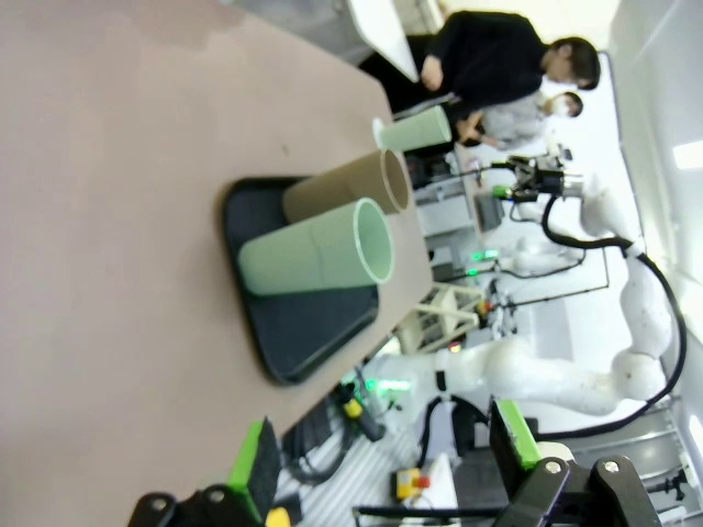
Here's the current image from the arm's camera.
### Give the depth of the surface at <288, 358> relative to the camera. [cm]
Depth: 49.2 centimeters.

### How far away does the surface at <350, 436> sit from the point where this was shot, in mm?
I'd say 857 millimeters.

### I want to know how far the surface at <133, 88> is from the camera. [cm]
I'd say 33.6 centimeters.

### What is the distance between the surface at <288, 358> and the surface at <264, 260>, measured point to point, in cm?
It's about 13.8 centimeters.

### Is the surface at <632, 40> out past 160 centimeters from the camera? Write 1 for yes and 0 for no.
1

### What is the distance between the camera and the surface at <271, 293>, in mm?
I'd estimate 452 millimeters.

